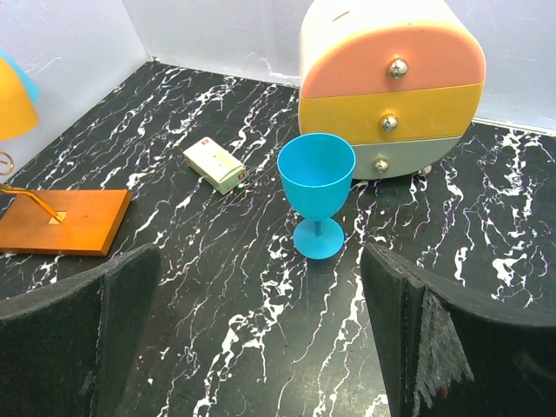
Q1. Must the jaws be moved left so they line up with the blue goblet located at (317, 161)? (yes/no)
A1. no

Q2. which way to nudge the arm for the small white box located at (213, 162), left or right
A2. left

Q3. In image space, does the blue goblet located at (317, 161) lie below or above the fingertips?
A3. above

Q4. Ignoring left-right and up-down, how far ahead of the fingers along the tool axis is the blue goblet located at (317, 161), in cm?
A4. about 23.0 cm

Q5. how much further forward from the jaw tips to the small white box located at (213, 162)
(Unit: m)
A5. about 0.349 m

